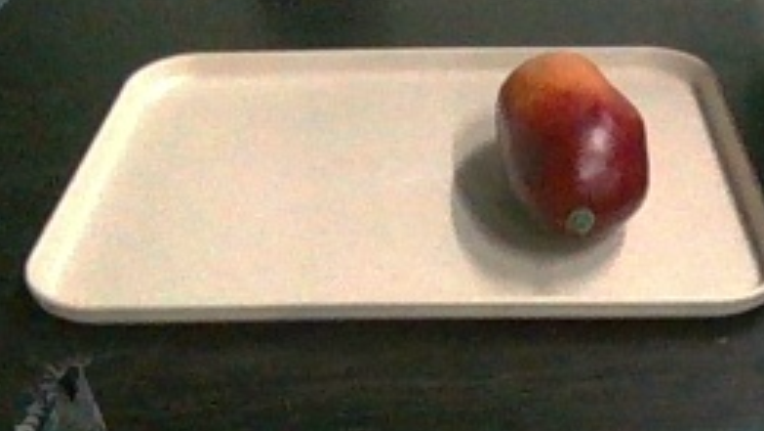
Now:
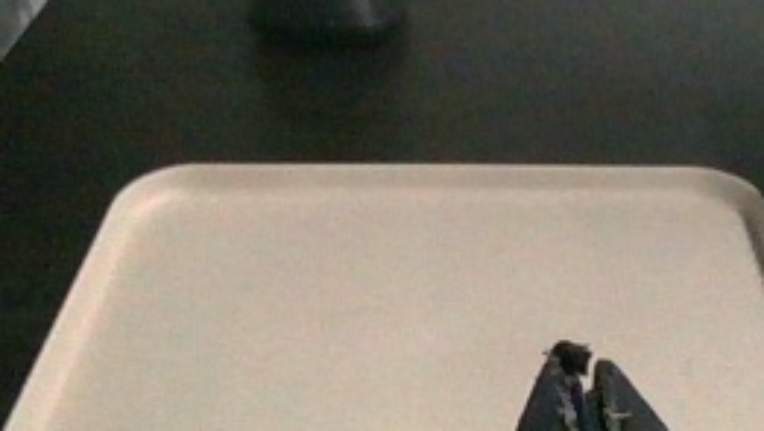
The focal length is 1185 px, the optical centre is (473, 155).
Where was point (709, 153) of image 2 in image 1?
[665, 40]
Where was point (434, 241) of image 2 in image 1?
[415, 110]
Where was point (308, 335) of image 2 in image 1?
[303, 179]
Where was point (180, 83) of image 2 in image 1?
out of view
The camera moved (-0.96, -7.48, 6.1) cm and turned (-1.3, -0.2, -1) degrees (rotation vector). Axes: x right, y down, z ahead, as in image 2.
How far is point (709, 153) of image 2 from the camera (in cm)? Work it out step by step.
Match in image 1: (665, 40)
Lens distortion: small
Corrected for the turn = (665, 40) rotated by (1.3, 0.2, 1) degrees = (672, 16)
Parallax in y = 16 - 153 = -137 px
Pixels from centre = 16 - 155 = -139 px
Depth = (focal length * move down - pixels from centre * move ahead) / parallax = (1185 * (-7.48) - (-139) * 6.1) / (-137) = (-8863.8 - (-847.9)) / (-137) = -8015.9 / (-137) = 58.5 cm
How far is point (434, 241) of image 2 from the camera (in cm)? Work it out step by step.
Match in image 1: (415, 110)
Lens distortion: small
Corrected for the turn = (415, 110) rotated by (1.3, 0.2, 1) degrees = (420, 82)
Parallax in y = 82 - 241 = -159 px
Pixels from centre = 82 - 155 = -73 px
Depth = (focal length * move down - pixels from centre * move ahead) / parallax = (1185 * (-7.48) - (-73) * 6.1) / (-159) = (-8863.8 - (-445.3)) / (-159) = -8418.5 / (-159) = 52.9 cm
